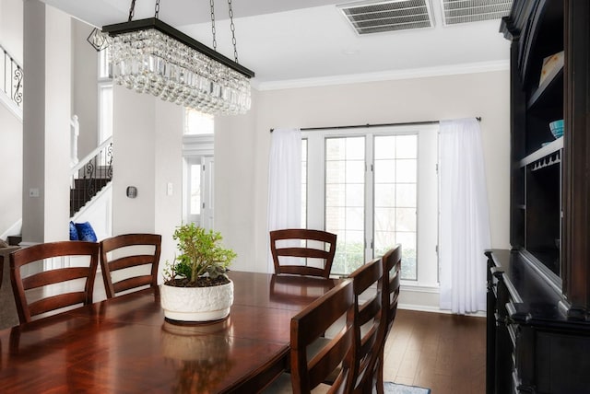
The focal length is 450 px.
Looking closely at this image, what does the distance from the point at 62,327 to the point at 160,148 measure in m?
2.67

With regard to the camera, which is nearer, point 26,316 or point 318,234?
point 26,316

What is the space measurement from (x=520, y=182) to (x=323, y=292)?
1.42 metres

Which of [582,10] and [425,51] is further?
[425,51]

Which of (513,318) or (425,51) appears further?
(425,51)

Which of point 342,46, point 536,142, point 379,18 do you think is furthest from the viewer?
point 342,46

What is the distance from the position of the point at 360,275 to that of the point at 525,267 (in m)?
1.19

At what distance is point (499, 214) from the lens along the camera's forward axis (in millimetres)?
4680

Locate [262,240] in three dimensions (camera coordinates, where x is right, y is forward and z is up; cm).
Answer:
(-41, 565, -55)

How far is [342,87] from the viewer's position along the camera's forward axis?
17.4ft

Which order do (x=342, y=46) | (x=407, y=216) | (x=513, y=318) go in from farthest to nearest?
(x=407, y=216) → (x=342, y=46) → (x=513, y=318)

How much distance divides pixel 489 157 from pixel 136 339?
418 centimetres

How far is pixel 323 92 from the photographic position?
17.7 ft

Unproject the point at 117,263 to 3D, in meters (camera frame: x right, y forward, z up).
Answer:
(-0.96, 2.44, -0.36)

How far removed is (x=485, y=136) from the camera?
4727 millimetres

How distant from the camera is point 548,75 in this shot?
6.96 feet

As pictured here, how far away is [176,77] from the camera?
2186 mm

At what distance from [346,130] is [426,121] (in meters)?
0.91

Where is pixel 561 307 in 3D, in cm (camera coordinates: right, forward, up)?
(80, 135, -33)

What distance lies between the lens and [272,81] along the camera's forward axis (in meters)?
5.55

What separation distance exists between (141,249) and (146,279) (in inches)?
60.7

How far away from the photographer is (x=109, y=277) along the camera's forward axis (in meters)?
2.42

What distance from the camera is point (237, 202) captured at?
5.60m
